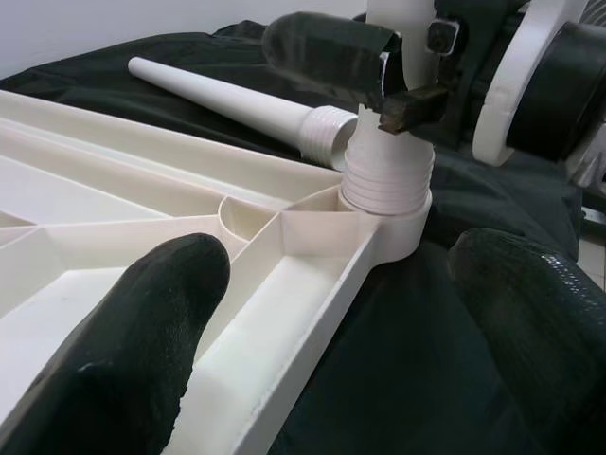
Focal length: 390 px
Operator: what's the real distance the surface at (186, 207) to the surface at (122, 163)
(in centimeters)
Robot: Straight line: 5.8 cm.
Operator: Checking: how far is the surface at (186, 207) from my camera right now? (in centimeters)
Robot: About 24.0 cm.
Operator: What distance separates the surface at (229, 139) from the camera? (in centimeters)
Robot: The camera is 32.9 cm from the surface at (229, 139).
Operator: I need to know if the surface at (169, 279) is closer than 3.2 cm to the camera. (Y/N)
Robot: N
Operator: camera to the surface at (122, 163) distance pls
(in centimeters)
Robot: 25.6 cm, roughly.
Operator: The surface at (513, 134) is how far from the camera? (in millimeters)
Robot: 130 mm.
